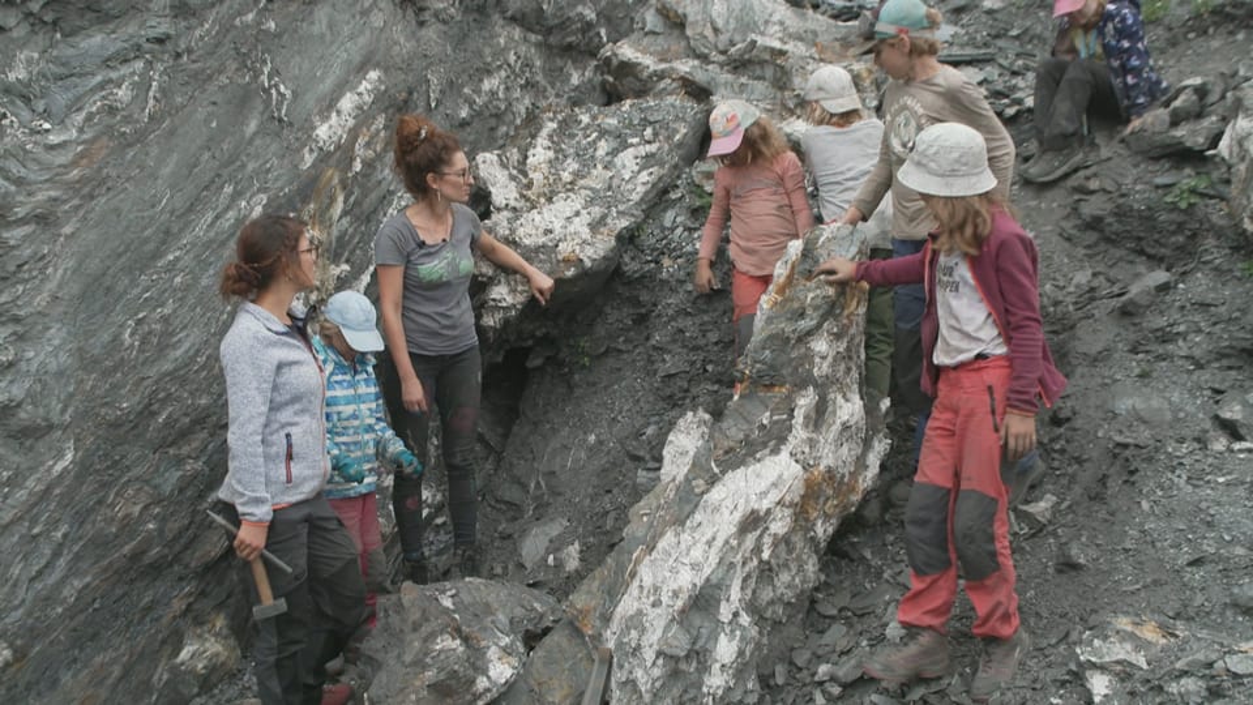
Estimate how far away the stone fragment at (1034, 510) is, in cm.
484.4
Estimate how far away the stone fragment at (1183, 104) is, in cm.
628.9
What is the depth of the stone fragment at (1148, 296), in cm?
557.4
